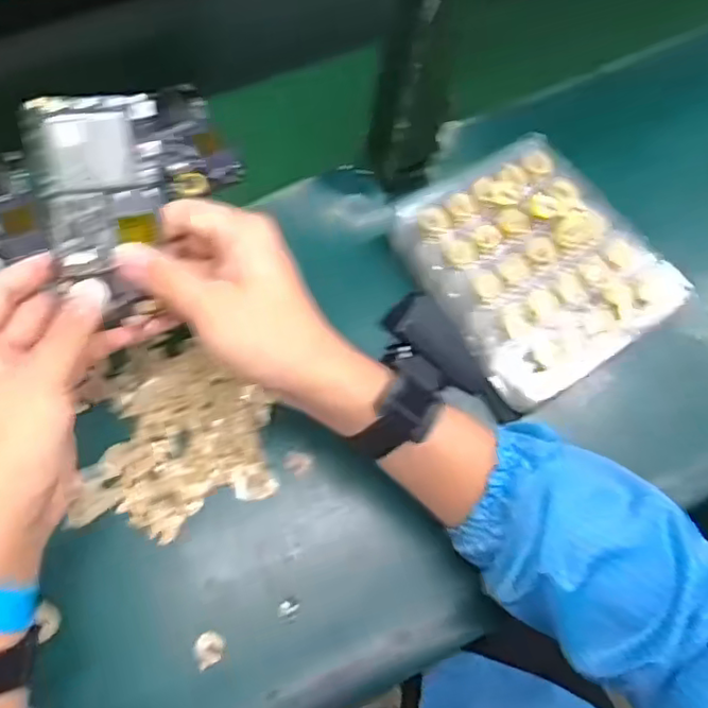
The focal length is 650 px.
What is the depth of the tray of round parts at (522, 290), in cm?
50.4
